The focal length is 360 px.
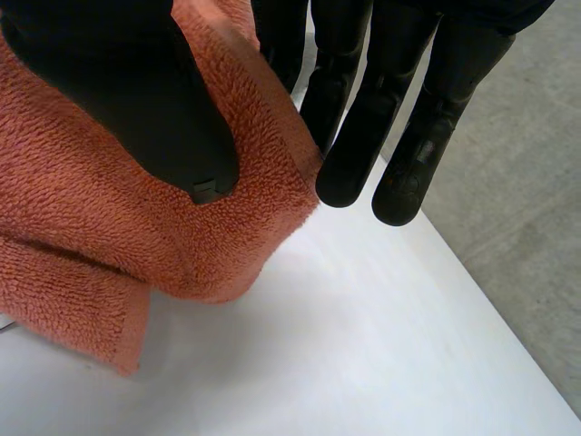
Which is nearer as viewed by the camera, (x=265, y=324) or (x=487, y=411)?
(x=265, y=324)

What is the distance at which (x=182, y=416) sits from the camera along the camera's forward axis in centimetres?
16.1

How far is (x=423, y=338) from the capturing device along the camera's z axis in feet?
1.11

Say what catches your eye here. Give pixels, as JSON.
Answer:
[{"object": "towel", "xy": [73, 227]}]

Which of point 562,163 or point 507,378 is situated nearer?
point 507,378

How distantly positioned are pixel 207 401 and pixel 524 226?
56.0 centimetres

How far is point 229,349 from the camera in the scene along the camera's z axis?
0.20m

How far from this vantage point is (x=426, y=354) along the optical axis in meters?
0.32

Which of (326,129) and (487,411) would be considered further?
(487,411)

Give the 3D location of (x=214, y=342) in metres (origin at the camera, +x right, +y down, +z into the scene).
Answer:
(-0.040, 0.070, 0.196)

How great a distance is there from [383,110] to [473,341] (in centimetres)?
38.4

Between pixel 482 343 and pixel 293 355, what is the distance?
316 mm

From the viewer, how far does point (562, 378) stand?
0.49 meters

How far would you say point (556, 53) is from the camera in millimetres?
547

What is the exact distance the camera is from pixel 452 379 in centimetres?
32.5

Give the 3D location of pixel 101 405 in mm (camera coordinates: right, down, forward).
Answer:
(-76, 78, 145)

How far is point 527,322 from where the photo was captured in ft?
1.74
